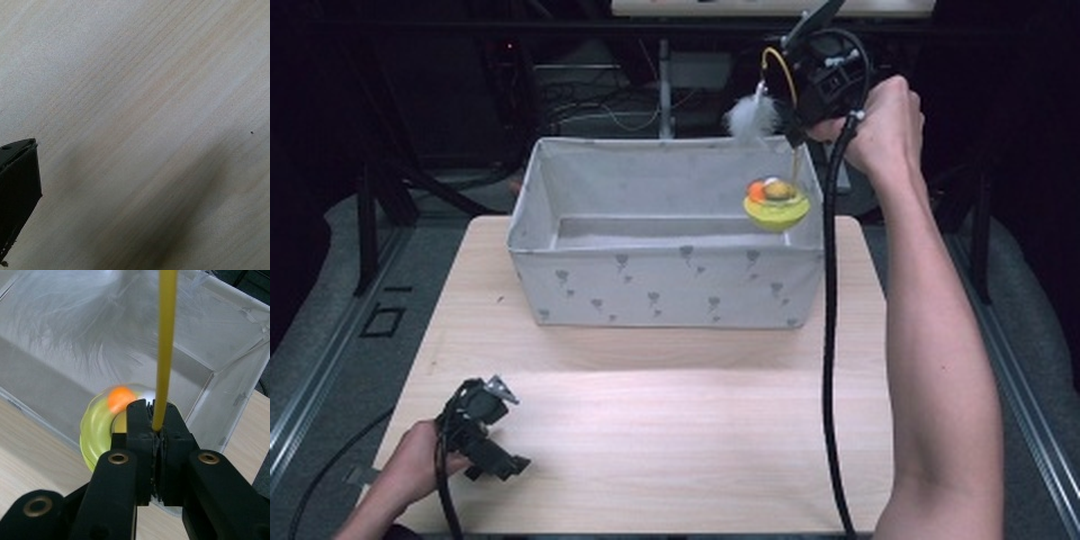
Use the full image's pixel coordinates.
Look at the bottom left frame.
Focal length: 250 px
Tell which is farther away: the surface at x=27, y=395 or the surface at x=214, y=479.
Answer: The surface at x=27, y=395
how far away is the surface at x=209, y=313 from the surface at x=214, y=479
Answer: 366 millimetres
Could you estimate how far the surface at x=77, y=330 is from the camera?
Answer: 484 millimetres
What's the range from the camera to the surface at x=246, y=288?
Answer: 1309 millimetres
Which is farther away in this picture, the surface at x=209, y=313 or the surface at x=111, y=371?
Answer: The surface at x=111, y=371
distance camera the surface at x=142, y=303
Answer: 482 millimetres
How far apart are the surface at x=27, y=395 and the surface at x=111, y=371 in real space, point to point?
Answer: 163 millimetres
